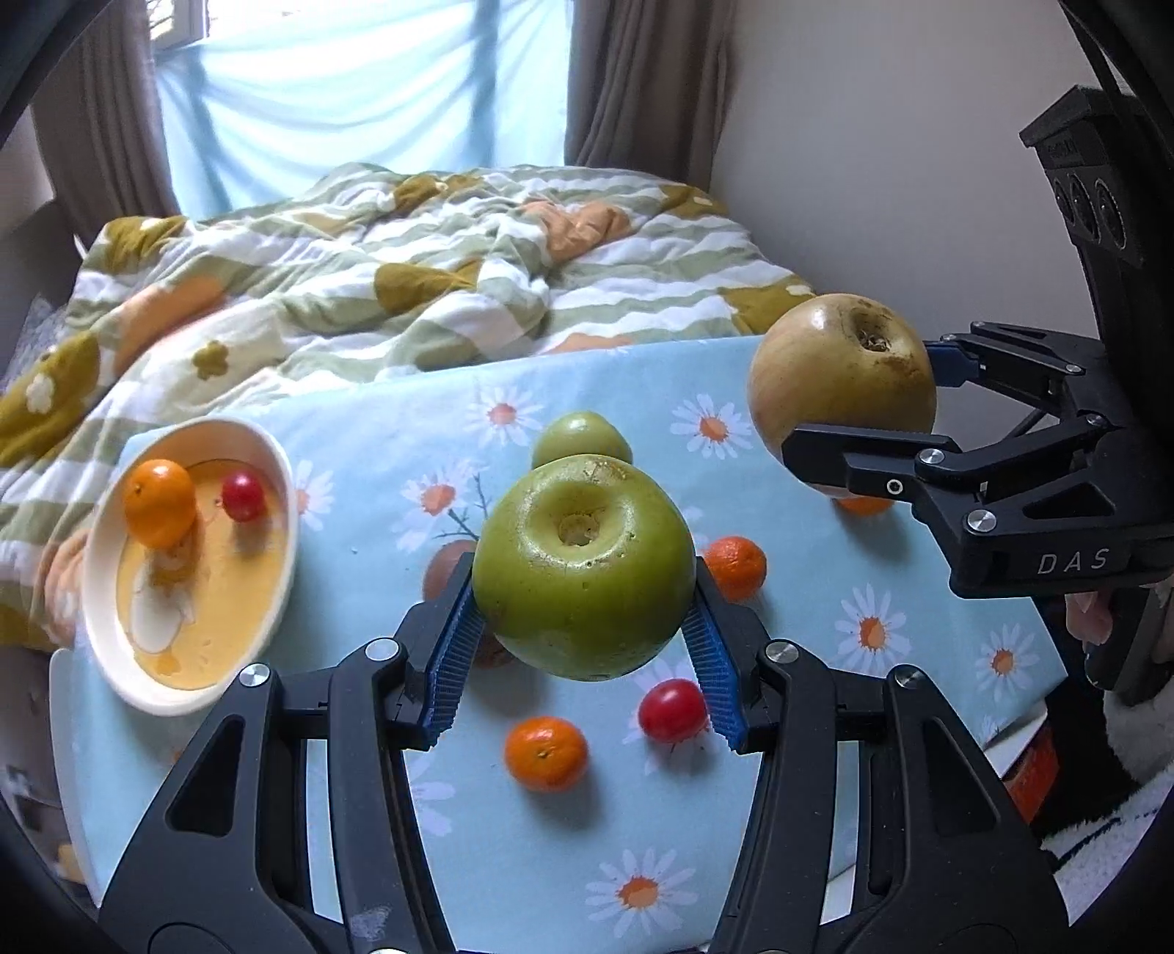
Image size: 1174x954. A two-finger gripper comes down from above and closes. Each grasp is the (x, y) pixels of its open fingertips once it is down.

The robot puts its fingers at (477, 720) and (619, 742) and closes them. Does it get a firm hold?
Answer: Yes

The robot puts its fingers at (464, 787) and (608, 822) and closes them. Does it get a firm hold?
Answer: No

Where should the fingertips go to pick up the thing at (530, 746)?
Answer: [[483, 763], [608, 740]]

